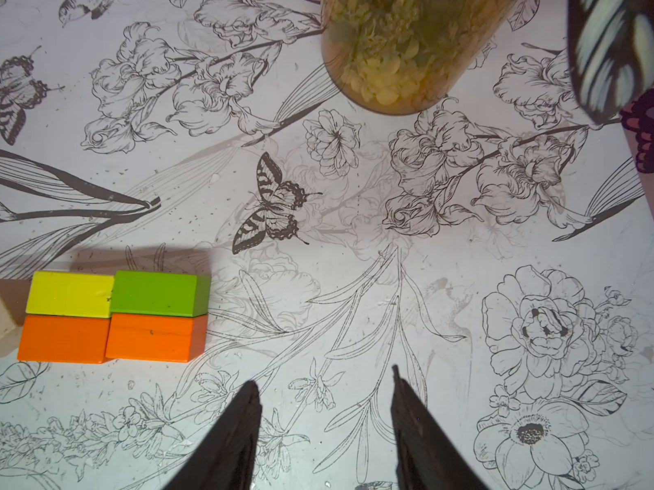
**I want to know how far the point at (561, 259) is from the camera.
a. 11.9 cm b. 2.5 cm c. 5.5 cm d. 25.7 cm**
d

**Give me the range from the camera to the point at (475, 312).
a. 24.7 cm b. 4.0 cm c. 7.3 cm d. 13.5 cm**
a

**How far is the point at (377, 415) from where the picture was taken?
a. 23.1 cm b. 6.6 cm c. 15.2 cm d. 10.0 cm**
a

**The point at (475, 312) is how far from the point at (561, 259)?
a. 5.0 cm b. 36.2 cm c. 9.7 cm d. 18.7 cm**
c

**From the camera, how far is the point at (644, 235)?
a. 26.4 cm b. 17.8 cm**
a

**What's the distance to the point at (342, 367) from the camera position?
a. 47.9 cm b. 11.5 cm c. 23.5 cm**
c

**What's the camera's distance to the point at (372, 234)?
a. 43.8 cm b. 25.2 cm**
b

